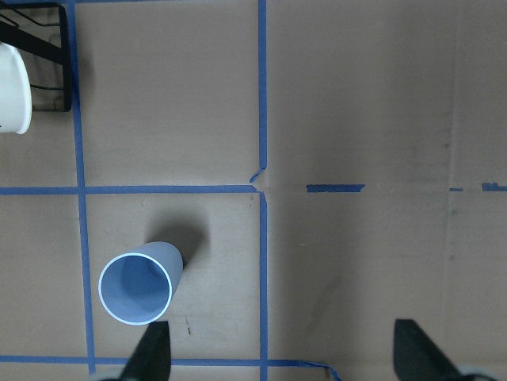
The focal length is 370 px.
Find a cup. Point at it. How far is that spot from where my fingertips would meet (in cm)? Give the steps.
Where the fingertips would meet: at (283, 323), depth ≈ 16.0 cm
Cup: at (138, 282), depth ≈ 46.3 cm
Forward = object depth - fingertip depth = 46.3 - 16.0 = 30.3 cm
Right of the fingertips ≈ -16.2 cm
Down from the fingertips ≈ 5.8 cm
Straight-line distance = √(forward² + right² + down²) = √(30.3² + (-16.2)² + 5.8²) = 34.8 cm
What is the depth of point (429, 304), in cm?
48.4
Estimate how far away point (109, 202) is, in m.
0.48
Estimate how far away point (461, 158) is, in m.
0.46
